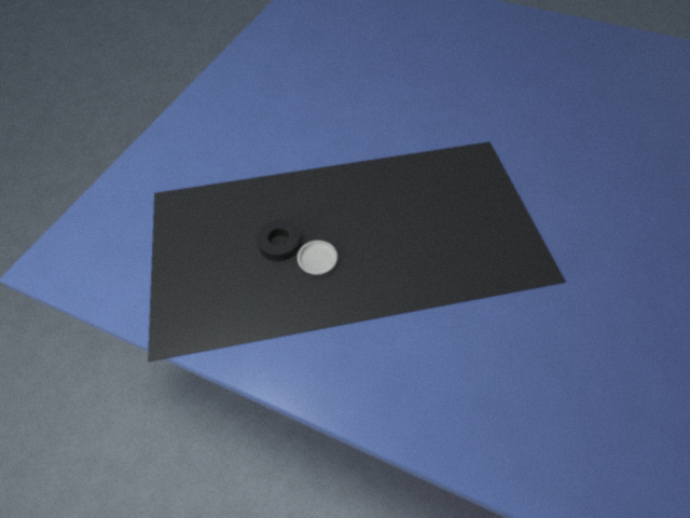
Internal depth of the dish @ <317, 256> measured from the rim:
0.007 meters
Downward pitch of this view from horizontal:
57 degrees
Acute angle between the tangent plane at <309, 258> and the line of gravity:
90 degrees
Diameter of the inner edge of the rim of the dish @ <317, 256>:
0.054 meters
